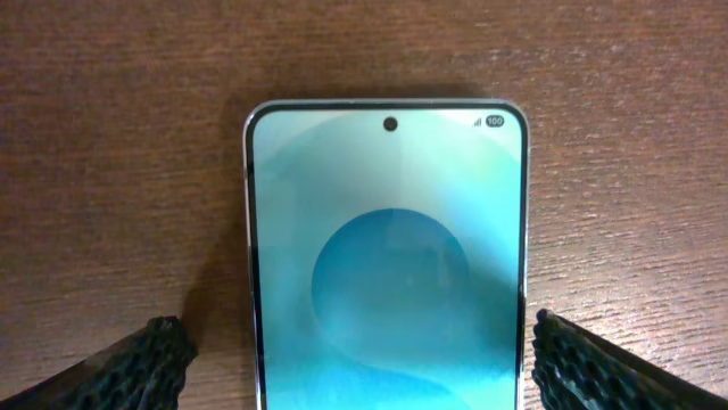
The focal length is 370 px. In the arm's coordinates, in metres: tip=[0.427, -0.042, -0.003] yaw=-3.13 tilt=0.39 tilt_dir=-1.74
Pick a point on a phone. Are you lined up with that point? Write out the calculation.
Phone: pixel (387, 262)
Where the gripper would land: (361, 336)
Error right in the picture ≈ 0.006 m
Error up in the picture ≈ 0.020 m
Picture right, in the arm's axes = (cos(yaw), sin(yaw)) = (cos(-3.13), sin(-3.13)) = (-1.000, -0.012)
Picture up, in the arm's axes = (-sin(yaw), cos(yaw)) = (0.012, -1.000)
Move = error right × picture right + error up × picture up = 0.006 × (-1.000, -0.012) + 0.020 × (0.012, -1.000) = (-0.006, -0.020) m
Goal = tip + move = (0.427, -0.042) + (-0.006, -0.020) = (0.421, -0.062) m
Distance to move = √((-0.006)² + (-0.020)²) = 0.021 m
Lined up (within 0.02 m)? 0.021 ≥ 0.02, so no
